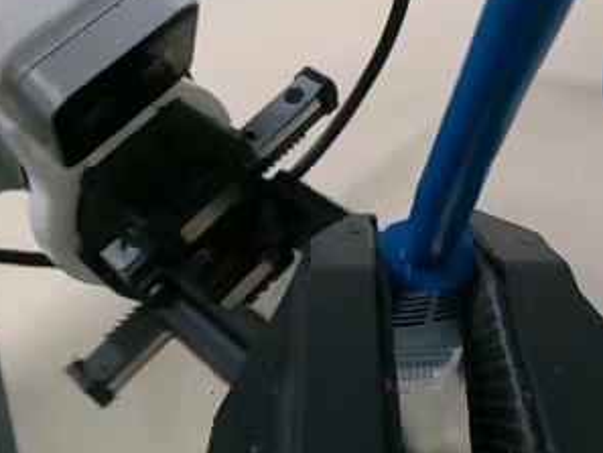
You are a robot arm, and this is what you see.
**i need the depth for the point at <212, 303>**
Looks like 20.0 cm.

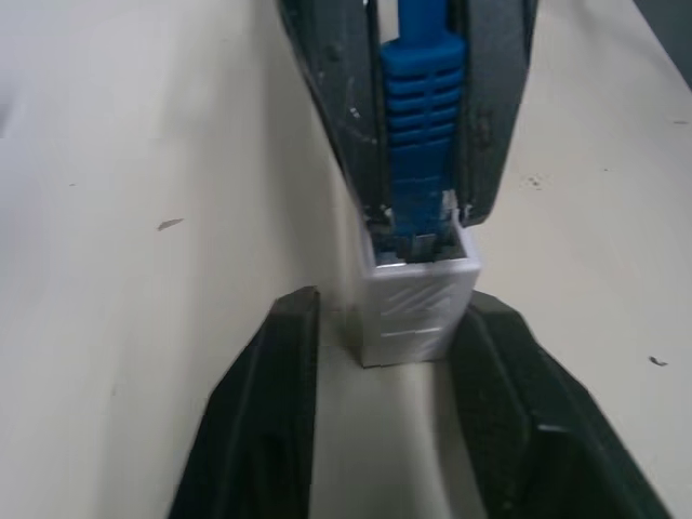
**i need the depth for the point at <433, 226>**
Looks like 6.9 cm.

